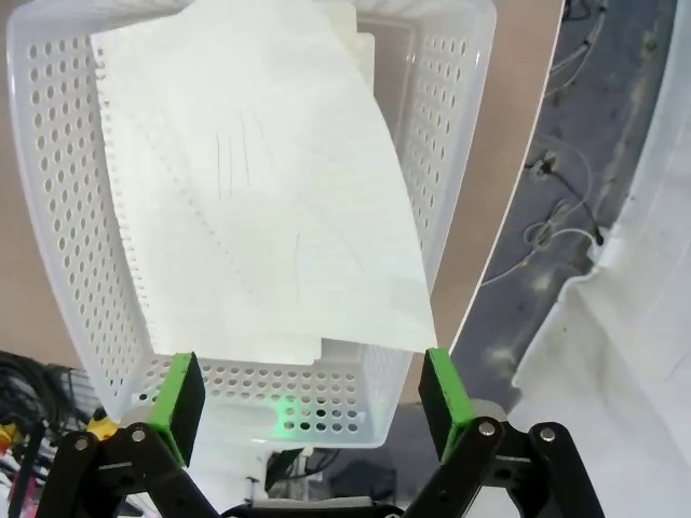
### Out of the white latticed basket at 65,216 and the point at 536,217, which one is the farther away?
the point at 536,217

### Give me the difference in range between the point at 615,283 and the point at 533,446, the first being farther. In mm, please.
1075 mm

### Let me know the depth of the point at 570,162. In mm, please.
1160 mm

